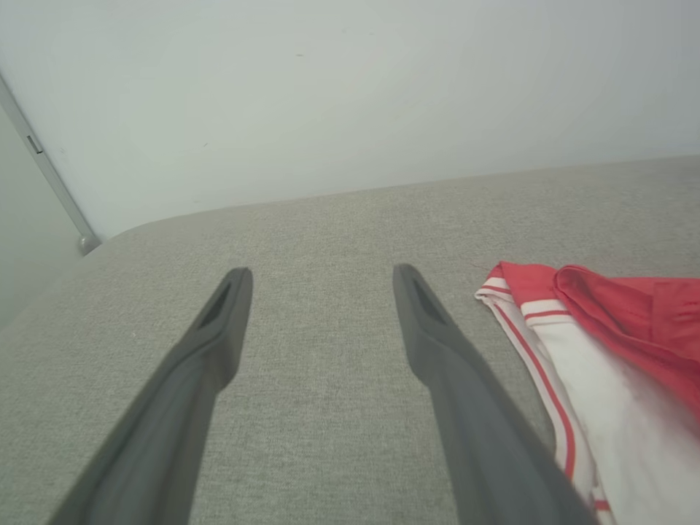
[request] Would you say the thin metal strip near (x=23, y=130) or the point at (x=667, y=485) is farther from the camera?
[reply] Probably the thin metal strip near (x=23, y=130).
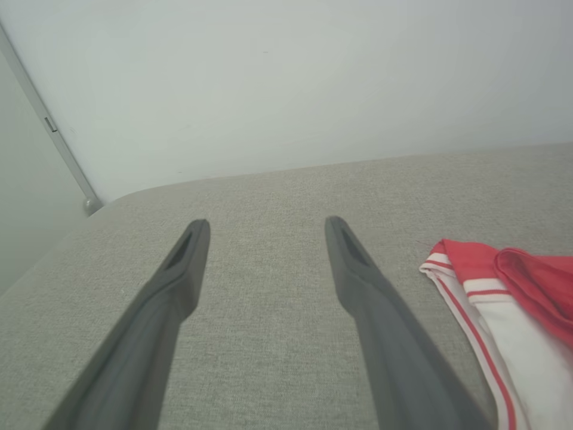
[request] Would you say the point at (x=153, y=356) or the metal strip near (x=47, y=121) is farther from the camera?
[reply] Probably the metal strip near (x=47, y=121).
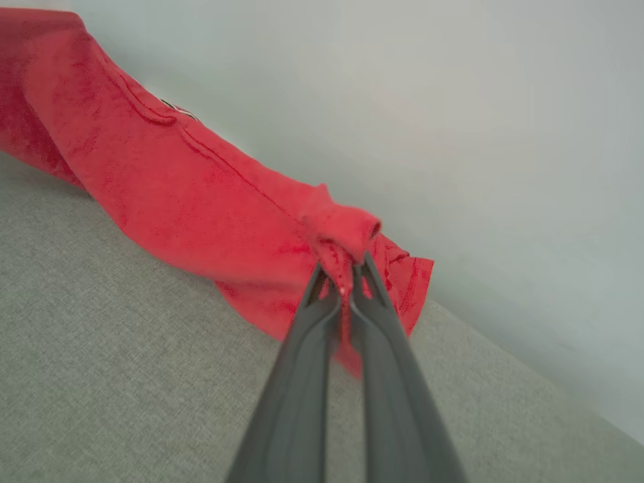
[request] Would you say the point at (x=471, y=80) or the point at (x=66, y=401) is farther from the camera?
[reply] Probably the point at (x=471, y=80).
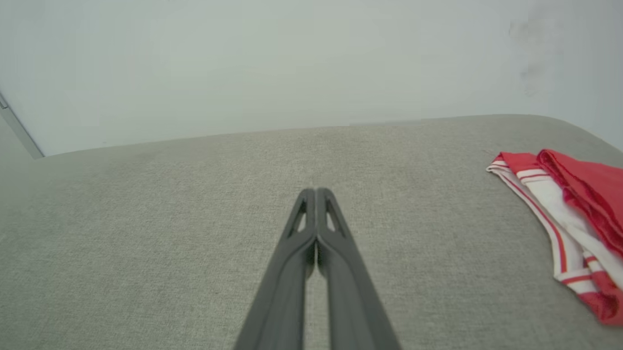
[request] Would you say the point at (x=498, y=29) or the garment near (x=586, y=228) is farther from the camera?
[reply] Probably the point at (x=498, y=29).
